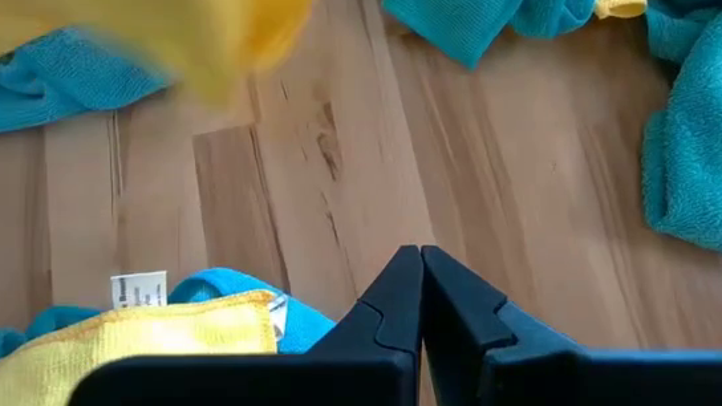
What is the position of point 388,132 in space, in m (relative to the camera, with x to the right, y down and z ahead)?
(0.017, -0.044, 0.268)

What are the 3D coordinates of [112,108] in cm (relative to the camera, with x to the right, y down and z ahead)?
(-15.0, -5.7, 26.6)

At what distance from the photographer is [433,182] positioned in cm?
26.1

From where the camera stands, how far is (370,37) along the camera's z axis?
281mm

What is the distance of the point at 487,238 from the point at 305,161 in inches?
4.68

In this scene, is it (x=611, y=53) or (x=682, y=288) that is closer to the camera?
(x=682, y=288)

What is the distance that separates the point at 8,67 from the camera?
0.253 meters

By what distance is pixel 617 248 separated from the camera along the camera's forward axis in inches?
9.82

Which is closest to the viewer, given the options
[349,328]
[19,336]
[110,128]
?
[349,328]

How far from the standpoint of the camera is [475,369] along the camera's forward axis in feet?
0.206

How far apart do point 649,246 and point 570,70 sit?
4.76 inches

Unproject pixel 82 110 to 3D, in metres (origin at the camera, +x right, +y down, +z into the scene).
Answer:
(-0.170, -0.057, 0.270)

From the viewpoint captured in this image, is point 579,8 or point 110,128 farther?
point 110,128

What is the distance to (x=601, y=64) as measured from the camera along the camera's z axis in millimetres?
273

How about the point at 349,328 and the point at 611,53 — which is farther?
the point at 611,53

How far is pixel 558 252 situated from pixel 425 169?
0.093 metres

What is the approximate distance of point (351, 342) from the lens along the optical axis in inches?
2.45

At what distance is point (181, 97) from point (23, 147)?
9.8cm

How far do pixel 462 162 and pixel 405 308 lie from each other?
203 millimetres

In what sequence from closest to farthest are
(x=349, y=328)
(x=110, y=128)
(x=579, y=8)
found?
(x=349, y=328)
(x=579, y=8)
(x=110, y=128)

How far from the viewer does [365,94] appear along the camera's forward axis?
0.897ft

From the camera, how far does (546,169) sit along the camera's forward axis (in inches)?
10.25

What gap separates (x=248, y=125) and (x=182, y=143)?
4.2 centimetres
